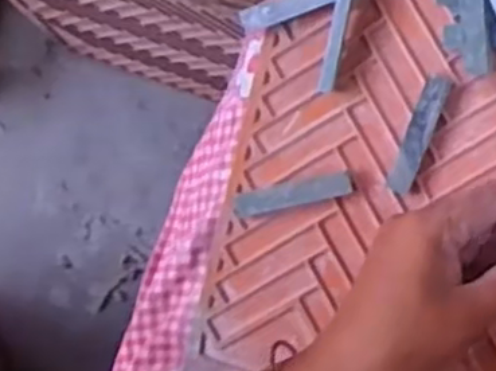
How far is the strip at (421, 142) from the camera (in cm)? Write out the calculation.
Edge pixels: (443, 75), (395, 196)
Real span ≈ 6.8 cm
Span in pixels = sqrt((443 - 395)^2 + (196 - 75)^2) = 130 px
Focal length ≈ 880 px
Distance = focal length * real span / span in pixels = 880 * 6.8 / 130 = 46.0 cm
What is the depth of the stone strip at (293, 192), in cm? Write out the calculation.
Edge pixels: (233, 209), (353, 181)
Real span ≈ 6.6 cm
Span in pixels = sqrt((353 - 233)^2 + (209 - 181)^2) = 123 px
Distance = focal length * real span / span in pixels = 880 * 6.6 / 123 = 47.2 cm
